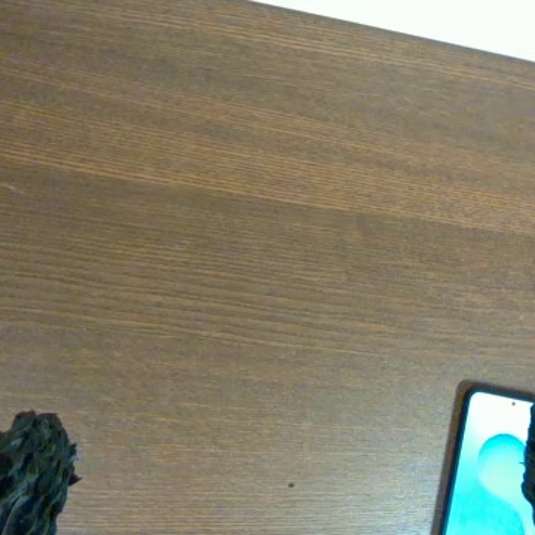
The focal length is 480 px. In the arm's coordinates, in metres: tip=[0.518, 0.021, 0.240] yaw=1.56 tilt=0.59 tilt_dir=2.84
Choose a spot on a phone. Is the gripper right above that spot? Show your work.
Phone: pixel (486, 504)
Where the gripper would land: (231, 354)
Gap right in the picture ≈ 0.190 m
Gap up in the picture ≈ -0.111 m
Picture right, in the arm's axes = (cos(yaw), sin(yaw)) = (cos(1.56), sin(1.56)) = (0.011, 1.000)
Picture up, in the arm's axes = (-sin(yaw), cos(yaw)) = (-1.000, 0.011)
Move = gap right × picture right + gap up × picture up = 0.190 × (0.011, 1.000) + (-0.111) × (-1.000, 0.011) = (0.113, 0.189) m
Target = tip + move = (0.518, 0.021) + (0.113, 0.189) = (0.631, 0.210) m
Distance to move = √(0.113² + 0.189²) = 0.220 m
Lined up (within 0.02 m)? 0.220 ≥ 0.02, so no
